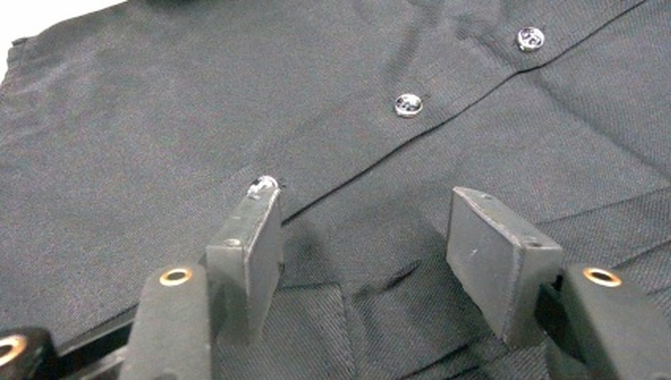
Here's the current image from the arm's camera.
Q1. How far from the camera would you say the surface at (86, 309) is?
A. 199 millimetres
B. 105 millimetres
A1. B.

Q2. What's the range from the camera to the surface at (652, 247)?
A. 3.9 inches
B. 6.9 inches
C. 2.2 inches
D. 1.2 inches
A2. A.

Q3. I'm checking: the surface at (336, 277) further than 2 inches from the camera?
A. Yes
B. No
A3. A.

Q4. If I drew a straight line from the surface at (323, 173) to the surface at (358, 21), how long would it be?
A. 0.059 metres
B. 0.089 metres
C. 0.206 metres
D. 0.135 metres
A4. B.

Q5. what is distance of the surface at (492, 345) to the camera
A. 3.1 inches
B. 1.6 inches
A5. A.

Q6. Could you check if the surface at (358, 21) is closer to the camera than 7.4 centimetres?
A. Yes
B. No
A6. B.

